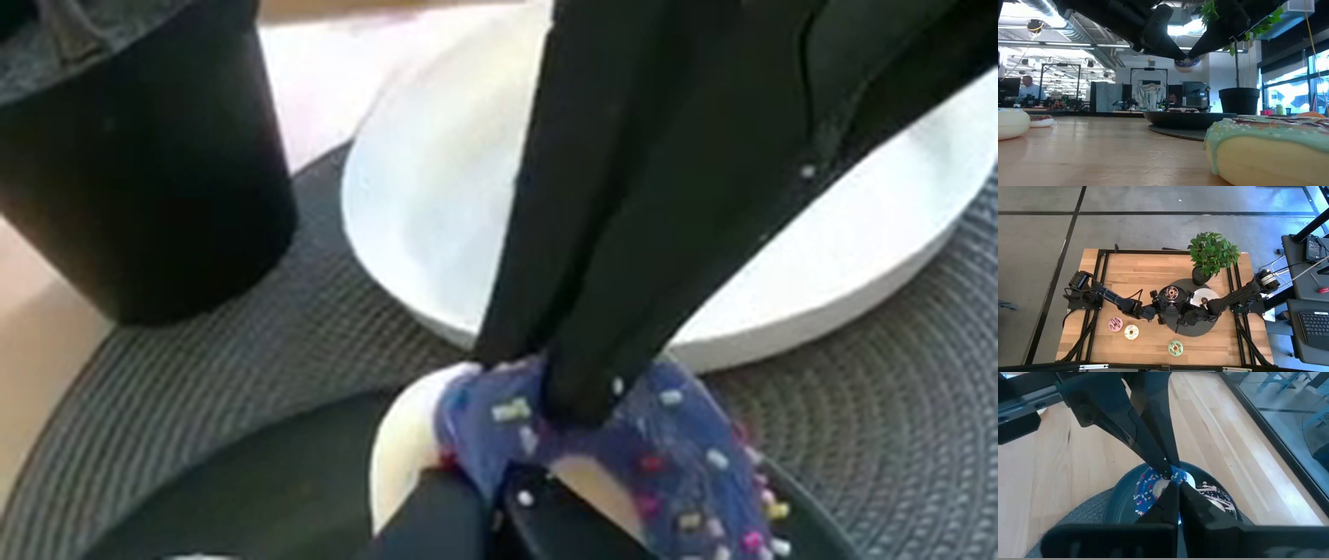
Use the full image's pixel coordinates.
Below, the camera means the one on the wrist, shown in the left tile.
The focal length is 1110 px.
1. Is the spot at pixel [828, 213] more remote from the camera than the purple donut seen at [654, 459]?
Yes
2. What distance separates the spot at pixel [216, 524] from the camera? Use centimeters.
Approx. 26.7 cm
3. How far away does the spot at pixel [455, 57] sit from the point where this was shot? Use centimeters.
Approx. 40.9 cm
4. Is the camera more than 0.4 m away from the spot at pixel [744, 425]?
No
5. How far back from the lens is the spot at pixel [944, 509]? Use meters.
Approx. 0.250 m
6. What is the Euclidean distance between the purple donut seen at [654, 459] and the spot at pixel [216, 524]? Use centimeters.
Approx. 17.7 cm
